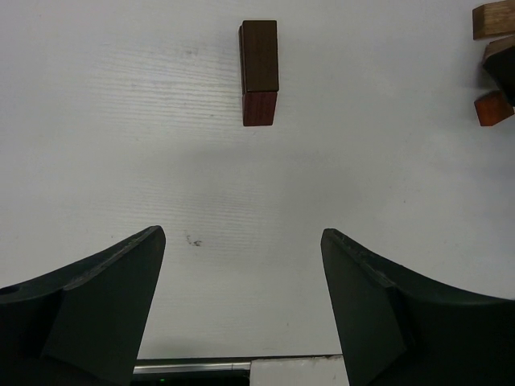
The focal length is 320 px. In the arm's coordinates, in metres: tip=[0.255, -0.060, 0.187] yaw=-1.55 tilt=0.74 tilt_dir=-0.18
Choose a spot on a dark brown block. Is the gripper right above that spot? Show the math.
Dark brown block: at (492, 108)
Going straight down, the gripper lands at: (219, 187)
Error right in the picture ≈ 0.288 m
Error up in the picture ≈ 0.082 m
Picture right, in the arm's axes = (cos(yaw), sin(yaw)) = (cos(-1.55), sin(-1.55)) = (0.021, -1.000)
Picture up, in the arm's axes = (-sin(yaw), cos(yaw)) = (1.000, 0.021)
Move = error right · picture right + error up · picture up = 0.288 · (0.021, -1.000) + 0.082 · (1.000, 0.021) = (0.088, -0.286) m
Target = tip + move = (0.255, -0.060) + (0.088, -0.286) = (0.343, -0.346) m
Length of the move = √(0.088² + (-0.286)²) = 0.299 m
Lined up (within 0.02 m)? 0.299 ≥ 0.02, so no
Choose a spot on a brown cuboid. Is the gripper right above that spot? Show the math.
Brown cuboid: at (258, 34)
Going straight down, the gripper lands at: (219, 187)
Error right in the picture ≈ 0.033 m
Error up in the picture ≈ 0.136 m
Picture right, in the arm's axes = (cos(yaw), sin(yaw)) = (cos(-1.55), sin(-1.55)) = (0.021, -1.000)
Picture up, in the arm's axes = (-sin(yaw), cos(yaw)) = (1.000, 0.021)
Move = error right · picture right + error up · picture up = 0.033 · (0.021, -1.000) + 0.136 · (1.000, 0.021) = (0.137, -0.030) m
Target = tip + move = (0.255, -0.060) + (0.137, -0.030) = (0.392, -0.090) m
Length of the move = √(0.137² + (-0.030)²) = 0.140 m
Lined up (within 0.02 m)? 0.140 ≥ 0.02, so no
